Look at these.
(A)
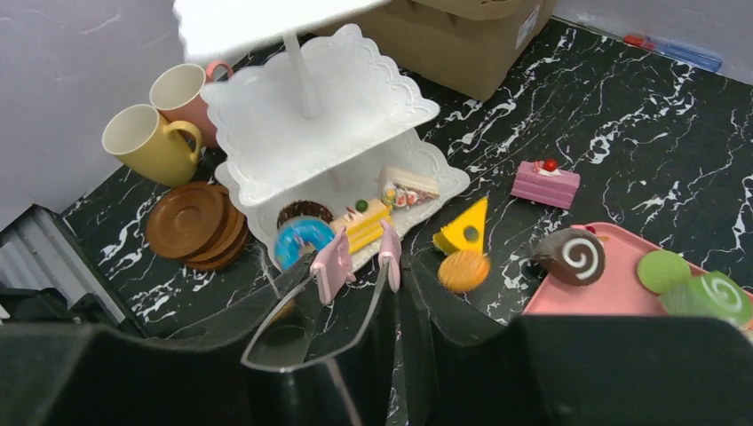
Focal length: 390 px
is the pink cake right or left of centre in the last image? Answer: right
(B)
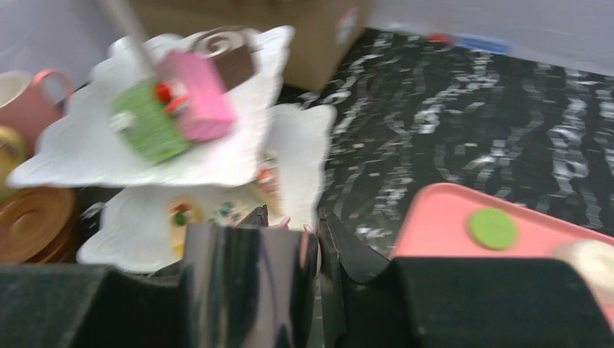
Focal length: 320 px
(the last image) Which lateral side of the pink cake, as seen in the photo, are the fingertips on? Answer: right
